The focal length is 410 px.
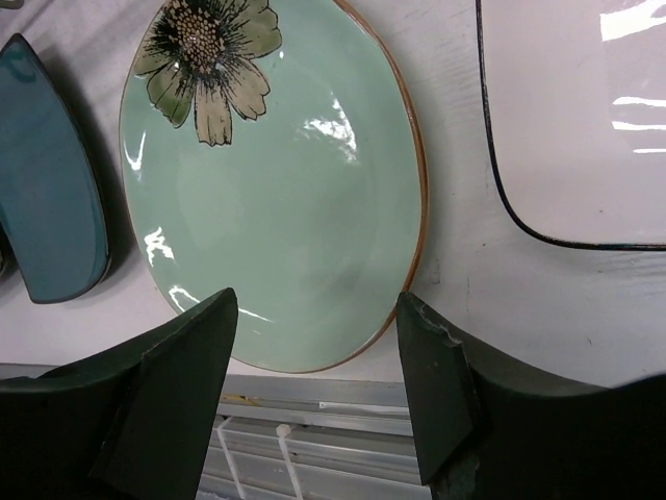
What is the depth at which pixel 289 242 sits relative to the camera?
0.218 m

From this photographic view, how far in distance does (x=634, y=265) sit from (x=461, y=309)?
0.220 ft

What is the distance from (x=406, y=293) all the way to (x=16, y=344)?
570 millimetres

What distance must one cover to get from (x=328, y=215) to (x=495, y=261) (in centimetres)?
8.0

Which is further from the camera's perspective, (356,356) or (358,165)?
(356,356)

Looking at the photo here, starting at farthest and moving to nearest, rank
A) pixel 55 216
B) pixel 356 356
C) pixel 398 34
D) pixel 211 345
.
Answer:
pixel 55 216
pixel 356 356
pixel 398 34
pixel 211 345

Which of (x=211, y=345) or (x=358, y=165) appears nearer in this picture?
(x=211, y=345)

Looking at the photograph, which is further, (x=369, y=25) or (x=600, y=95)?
(x=369, y=25)

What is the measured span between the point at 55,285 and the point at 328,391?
265 mm

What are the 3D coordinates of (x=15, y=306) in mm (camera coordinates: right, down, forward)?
(-376, 60, 476)

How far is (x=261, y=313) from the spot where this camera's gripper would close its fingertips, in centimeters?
9.8

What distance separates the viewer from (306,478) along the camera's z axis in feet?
0.898

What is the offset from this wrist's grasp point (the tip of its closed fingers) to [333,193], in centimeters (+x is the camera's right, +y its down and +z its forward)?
(0.6, -4.7, 4.6)

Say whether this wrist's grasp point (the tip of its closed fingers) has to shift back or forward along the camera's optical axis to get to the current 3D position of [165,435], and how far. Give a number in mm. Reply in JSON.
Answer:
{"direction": "back", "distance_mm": 62}

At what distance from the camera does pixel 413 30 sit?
0.532ft

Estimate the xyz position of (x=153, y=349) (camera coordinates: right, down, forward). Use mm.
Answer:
(-39, 20, 89)

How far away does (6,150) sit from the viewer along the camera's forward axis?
1.115 feet

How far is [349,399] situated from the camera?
0.236 metres

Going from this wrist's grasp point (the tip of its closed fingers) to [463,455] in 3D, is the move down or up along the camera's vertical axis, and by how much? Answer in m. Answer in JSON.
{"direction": "down", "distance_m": 0.022}

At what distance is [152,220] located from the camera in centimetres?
26.1

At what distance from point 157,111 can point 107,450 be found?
214 mm

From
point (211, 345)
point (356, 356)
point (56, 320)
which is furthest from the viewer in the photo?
point (56, 320)

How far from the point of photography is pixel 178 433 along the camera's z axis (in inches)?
3.74

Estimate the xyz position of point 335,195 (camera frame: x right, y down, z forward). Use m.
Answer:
(0.001, -0.029, 0.196)

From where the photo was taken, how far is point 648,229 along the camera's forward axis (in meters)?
0.123

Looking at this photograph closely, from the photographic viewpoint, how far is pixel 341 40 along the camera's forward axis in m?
0.165

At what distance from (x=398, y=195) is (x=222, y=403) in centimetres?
22.5
